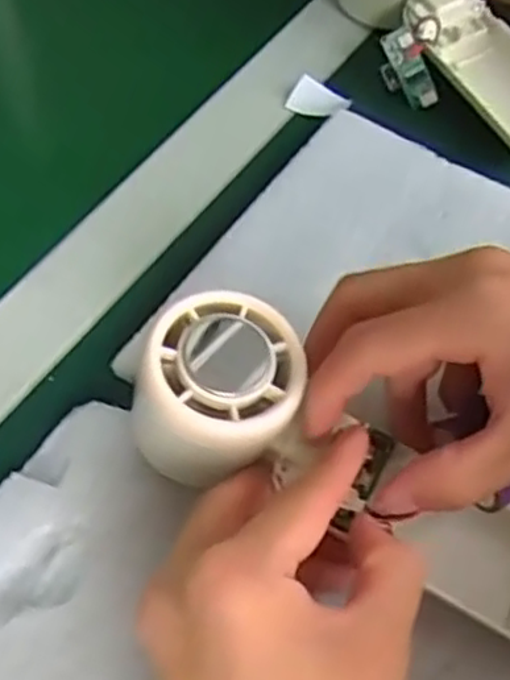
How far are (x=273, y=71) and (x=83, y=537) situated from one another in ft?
0.853

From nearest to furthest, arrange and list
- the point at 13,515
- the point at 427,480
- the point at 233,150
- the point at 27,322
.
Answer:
the point at 427,480 → the point at 13,515 → the point at 27,322 → the point at 233,150

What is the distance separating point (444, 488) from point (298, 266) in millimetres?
130

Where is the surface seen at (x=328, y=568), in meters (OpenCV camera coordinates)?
(0.025, 0.079, 0.286)

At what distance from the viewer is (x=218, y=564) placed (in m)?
0.224

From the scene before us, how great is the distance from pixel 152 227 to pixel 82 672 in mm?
199

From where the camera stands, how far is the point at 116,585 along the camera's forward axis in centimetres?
29.0

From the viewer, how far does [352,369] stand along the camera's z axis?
26.5 centimetres

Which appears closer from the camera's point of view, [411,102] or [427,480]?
[427,480]

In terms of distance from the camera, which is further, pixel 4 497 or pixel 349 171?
pixel 349 171

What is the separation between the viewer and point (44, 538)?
297 mm

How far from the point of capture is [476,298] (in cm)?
25.4

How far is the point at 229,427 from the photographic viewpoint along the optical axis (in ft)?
0.869

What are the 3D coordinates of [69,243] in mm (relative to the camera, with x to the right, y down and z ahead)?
(-84, -44, 366)

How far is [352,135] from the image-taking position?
394mm

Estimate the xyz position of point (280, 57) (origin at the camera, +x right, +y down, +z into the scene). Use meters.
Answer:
(0.013, -0.150, 0.436)

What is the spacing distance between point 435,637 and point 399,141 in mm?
222

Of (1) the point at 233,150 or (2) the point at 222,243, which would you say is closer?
(2) the point at 222,243

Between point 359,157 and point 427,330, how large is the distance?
0.157 m

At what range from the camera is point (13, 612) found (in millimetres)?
284

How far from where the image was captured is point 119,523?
30.0 centimetres

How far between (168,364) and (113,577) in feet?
0.263

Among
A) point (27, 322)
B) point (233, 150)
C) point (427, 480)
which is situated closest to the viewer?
point (427, 480)
